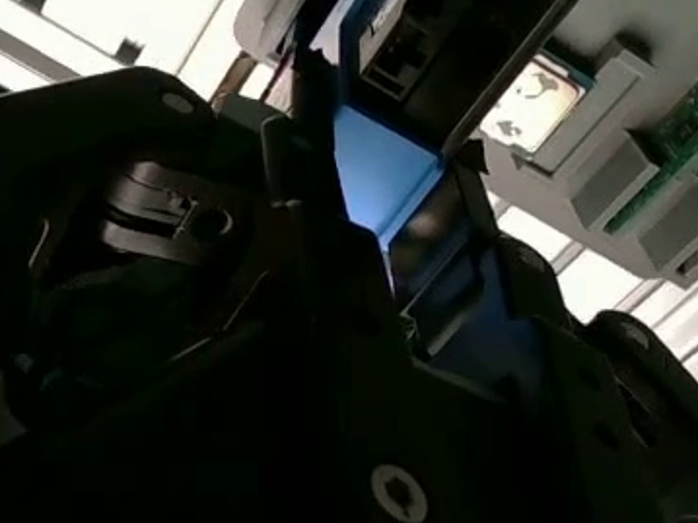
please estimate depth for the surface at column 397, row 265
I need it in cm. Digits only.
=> 14
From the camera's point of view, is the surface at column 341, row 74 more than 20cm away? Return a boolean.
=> False
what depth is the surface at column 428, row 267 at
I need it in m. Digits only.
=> 0.13
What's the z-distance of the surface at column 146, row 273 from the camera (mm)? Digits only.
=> 104
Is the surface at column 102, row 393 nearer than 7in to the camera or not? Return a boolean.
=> True
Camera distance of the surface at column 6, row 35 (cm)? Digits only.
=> 28
